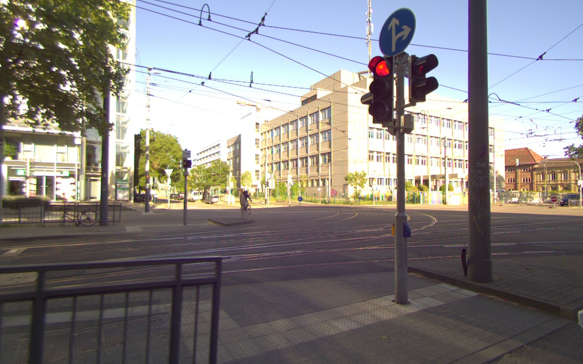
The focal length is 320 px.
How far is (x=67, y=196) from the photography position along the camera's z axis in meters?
33.3

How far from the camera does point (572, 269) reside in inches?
214

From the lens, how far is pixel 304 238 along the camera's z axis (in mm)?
9852

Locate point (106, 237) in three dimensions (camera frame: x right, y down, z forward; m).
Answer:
(-6.04, 1.73, 10.20)

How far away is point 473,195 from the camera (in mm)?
4909

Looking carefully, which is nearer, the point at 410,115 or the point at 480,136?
the point at 410,115

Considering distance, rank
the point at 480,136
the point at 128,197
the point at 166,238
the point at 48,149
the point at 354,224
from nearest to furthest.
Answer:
the point at 480,136
the point at 166,238
the point at 354,224
the point at 48,149
the point at 128,197

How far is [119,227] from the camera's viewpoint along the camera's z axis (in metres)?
12.5

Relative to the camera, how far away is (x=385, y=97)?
399cm

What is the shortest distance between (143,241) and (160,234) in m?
1.45

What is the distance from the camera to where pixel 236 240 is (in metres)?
9.45

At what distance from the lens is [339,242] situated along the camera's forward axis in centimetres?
909

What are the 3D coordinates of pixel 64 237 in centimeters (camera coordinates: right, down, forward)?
(-723, 171, 996)

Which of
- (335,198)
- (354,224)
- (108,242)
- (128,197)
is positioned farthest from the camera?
(335,198)

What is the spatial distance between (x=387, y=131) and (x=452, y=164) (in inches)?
3332

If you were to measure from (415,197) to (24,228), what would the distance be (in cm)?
4737

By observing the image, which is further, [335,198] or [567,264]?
[335,198]

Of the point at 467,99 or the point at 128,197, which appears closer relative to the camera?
the point at 467,99

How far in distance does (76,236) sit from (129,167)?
31508 mm

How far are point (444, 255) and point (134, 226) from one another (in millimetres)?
11824

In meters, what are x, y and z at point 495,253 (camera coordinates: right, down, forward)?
(4.84, 1.64, 7.53)

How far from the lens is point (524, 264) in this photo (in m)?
5.82

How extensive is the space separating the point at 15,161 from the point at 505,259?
40578 millimetres
